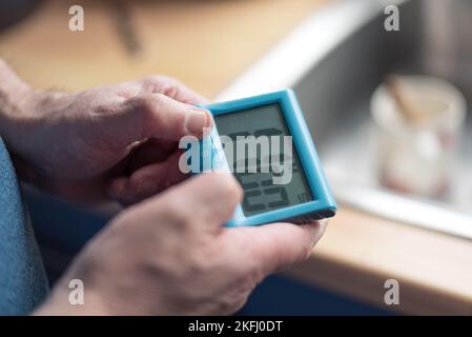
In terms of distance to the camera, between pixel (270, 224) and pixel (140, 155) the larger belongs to pixel (140, 155).
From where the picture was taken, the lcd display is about 22.0 inches away.
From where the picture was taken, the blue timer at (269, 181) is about 21.8 inches away.
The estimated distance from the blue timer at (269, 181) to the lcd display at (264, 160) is 0.5 inches.
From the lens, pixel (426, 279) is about 24.1 inches away.
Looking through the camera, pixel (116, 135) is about 22.4 inches away.
